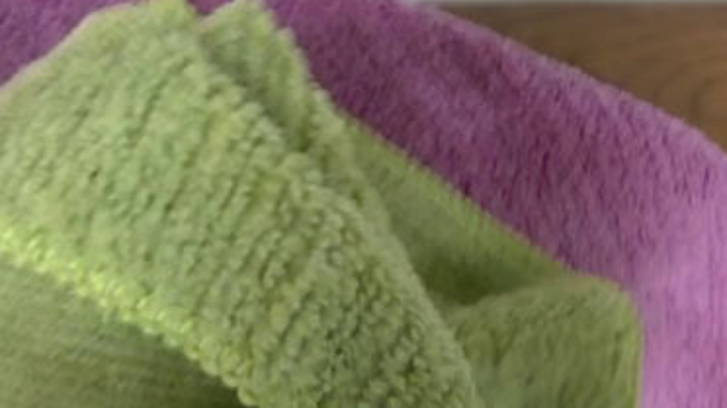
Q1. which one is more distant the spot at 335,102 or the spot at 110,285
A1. spot at 335,102

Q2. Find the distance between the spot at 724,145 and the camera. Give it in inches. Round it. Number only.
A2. 10

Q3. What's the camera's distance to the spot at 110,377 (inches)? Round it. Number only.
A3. 4

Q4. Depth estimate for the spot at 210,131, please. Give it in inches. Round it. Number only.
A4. 3

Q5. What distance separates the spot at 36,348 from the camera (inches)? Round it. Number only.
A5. 4

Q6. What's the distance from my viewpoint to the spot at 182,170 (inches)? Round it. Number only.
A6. 3

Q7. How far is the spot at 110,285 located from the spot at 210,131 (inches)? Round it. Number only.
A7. 1

